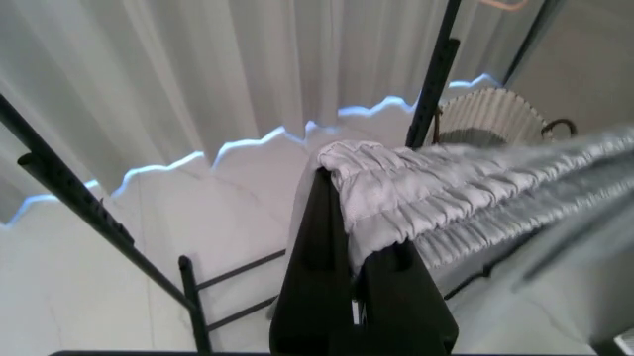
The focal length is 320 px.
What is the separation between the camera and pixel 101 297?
104.9 centimetres

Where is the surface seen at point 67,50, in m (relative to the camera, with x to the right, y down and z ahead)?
(-0.741, -0.382, 0.940)

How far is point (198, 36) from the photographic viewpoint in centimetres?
104.9

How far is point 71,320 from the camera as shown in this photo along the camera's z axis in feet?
3.288

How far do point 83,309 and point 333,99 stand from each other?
1.198 metres

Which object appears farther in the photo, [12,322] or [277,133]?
[277,133]

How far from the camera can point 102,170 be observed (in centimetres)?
123.5

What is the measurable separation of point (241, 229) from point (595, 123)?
1.459 meters

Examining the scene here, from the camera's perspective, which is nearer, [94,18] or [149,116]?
[94,18]

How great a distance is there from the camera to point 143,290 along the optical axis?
3.493 feet

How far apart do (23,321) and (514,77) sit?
7.059ft

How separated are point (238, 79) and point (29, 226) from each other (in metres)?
0.986

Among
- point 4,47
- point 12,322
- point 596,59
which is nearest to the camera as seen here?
point 4,47

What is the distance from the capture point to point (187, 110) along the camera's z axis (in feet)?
3.866

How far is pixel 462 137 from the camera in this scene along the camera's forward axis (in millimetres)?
1128

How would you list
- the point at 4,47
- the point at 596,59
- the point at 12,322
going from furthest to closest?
the point at 596,59
the point at 12,322
the point at 4,47

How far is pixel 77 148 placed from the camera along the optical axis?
1.121 m

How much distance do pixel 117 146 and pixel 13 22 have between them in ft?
1.673

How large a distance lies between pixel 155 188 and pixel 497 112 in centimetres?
132.8

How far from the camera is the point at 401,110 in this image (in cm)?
163.3

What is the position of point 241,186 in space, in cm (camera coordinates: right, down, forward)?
(-31.4, 3.1, 133.7)

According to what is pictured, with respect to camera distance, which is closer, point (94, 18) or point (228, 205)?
point (94, 18)

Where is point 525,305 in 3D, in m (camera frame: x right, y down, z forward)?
(0.676, 0.410, 1.029)
